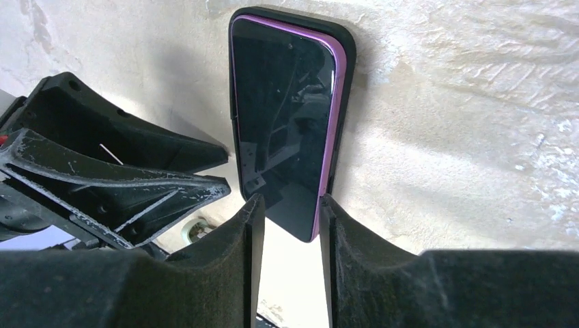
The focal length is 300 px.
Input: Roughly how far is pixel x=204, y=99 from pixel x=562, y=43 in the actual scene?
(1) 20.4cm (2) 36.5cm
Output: (1) 20.4cm
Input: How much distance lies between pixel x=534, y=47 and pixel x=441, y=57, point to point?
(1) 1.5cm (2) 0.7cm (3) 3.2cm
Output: (3) 3.2cm
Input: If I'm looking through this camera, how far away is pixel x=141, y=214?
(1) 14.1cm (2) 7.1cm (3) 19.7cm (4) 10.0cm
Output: (3) 19.7cm
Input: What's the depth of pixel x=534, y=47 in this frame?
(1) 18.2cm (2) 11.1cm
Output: (2) 11.1cm
